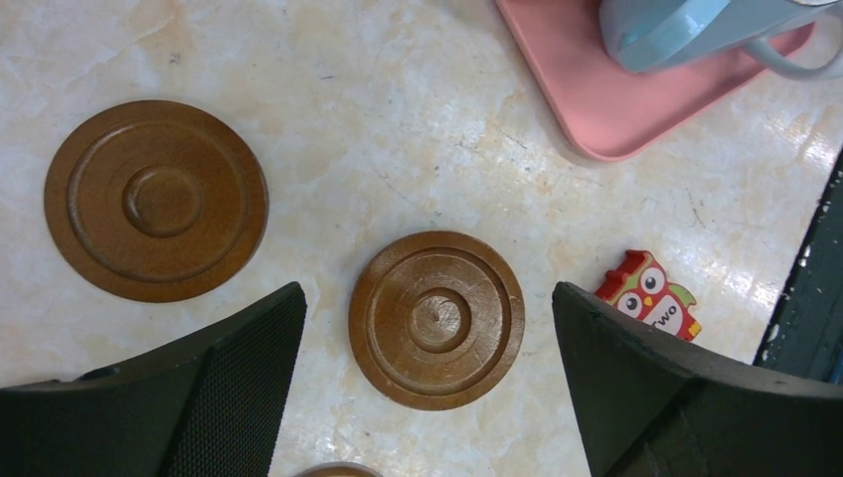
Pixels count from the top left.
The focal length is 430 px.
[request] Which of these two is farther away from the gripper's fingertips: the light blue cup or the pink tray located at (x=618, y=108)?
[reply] The pink tray
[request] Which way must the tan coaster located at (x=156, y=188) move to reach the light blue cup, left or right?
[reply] Right
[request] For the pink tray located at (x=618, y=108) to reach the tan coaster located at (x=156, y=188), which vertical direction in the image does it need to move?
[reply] Down
